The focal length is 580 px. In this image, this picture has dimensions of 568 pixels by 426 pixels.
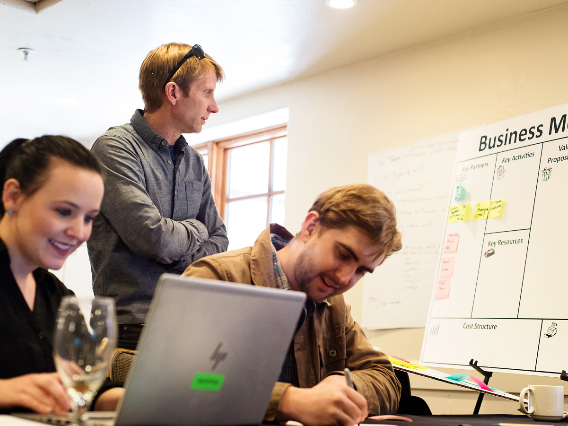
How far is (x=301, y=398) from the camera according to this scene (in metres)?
1.04

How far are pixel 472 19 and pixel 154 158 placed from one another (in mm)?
2262

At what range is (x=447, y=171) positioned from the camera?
3.41 meters

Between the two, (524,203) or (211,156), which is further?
(211,156)

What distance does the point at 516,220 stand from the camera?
2.60 meters

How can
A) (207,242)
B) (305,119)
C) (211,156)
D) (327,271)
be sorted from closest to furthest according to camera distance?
(327,271) → (207,242) → (305,119) → (211,156)

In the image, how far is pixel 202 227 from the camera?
1881 millimetres

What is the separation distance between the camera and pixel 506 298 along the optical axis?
2.52m

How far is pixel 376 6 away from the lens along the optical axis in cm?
315

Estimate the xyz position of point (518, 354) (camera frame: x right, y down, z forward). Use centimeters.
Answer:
(97, 59, 240)

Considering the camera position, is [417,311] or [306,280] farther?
[417,311]

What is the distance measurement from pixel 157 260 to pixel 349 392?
866 millimetres

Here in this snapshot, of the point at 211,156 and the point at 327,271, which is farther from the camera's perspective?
the point at 211,156

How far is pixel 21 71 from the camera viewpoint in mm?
4130

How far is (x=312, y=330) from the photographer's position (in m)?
1.48

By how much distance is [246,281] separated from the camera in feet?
4.52

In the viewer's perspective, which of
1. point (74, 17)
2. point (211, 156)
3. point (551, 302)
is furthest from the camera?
point (211, 156)

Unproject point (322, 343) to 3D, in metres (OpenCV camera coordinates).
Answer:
(0.10, 0.34, 1.51)

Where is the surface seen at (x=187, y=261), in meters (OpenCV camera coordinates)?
(-0.30, 0.15, 1.80)

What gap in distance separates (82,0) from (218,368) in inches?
115

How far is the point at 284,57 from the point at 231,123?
98cm

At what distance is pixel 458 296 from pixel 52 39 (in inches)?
112

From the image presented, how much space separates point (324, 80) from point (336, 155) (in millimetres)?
576
